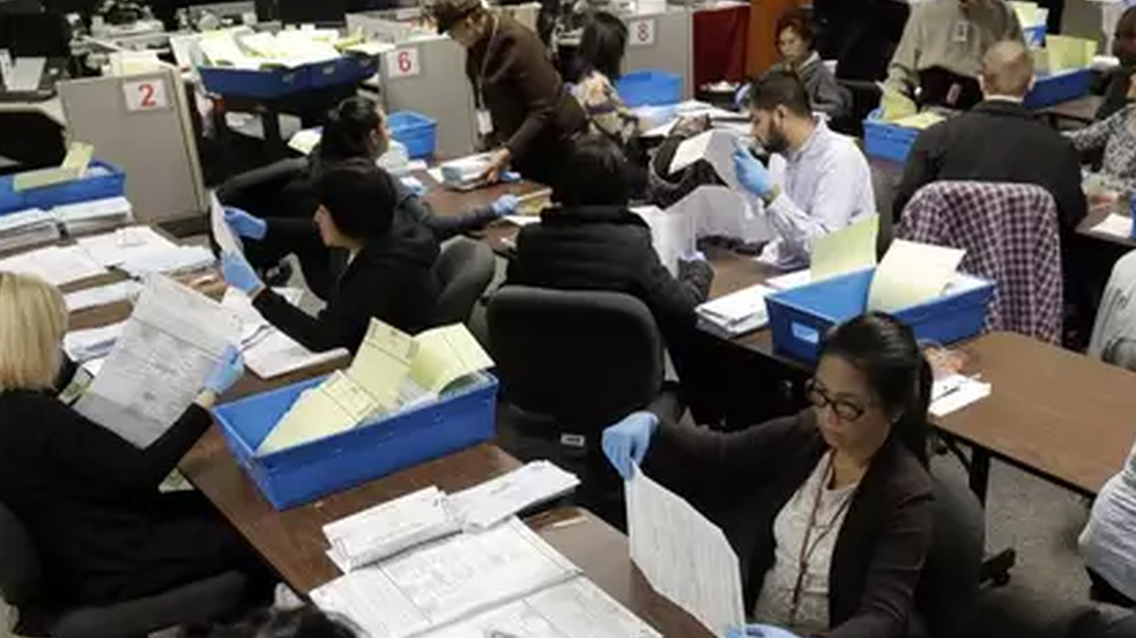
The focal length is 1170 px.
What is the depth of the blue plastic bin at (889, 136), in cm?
478.1
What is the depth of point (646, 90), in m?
5.74
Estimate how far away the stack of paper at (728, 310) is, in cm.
318.4
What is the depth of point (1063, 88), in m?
5.54
